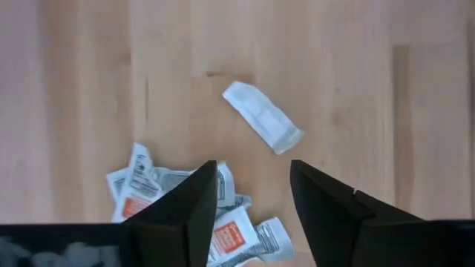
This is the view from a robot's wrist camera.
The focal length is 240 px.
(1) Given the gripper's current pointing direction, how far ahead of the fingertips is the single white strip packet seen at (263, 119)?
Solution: about 6.0 centimeters
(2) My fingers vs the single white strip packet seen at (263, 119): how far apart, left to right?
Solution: right 0.8 centimeters
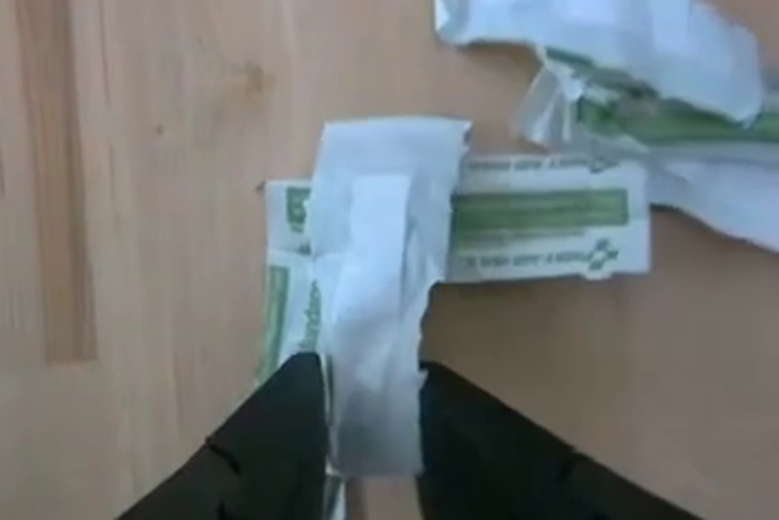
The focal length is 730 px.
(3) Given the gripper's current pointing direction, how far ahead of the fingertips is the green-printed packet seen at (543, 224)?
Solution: about 1.2 centimeters
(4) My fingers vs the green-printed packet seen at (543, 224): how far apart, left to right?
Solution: right 2.7 centimeters
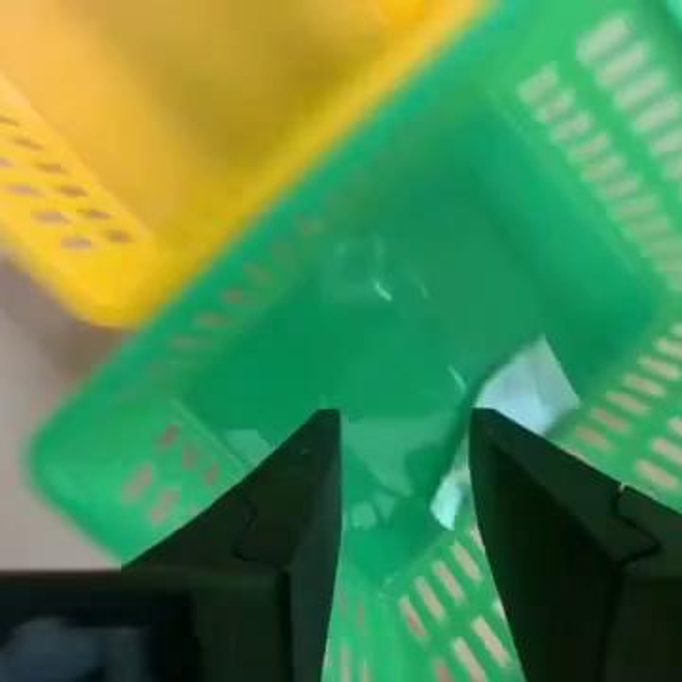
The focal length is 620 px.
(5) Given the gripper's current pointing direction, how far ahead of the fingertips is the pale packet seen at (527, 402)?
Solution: about 6.6 centimeters
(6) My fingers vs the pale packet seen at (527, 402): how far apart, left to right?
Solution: right 3.8 centimeters
